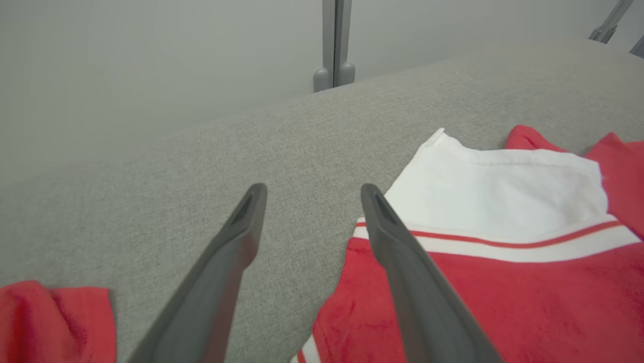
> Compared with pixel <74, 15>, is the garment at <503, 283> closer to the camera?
yes
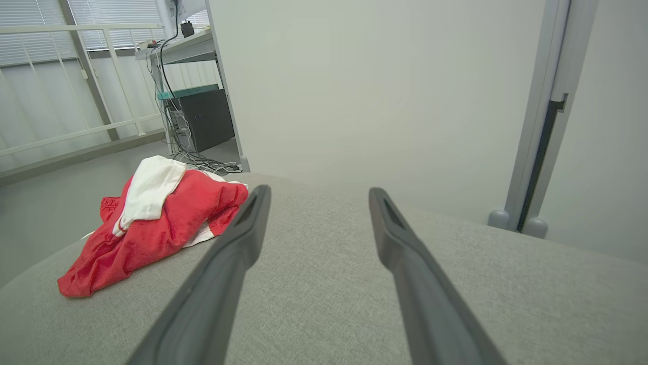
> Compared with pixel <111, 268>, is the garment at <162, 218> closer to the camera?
no
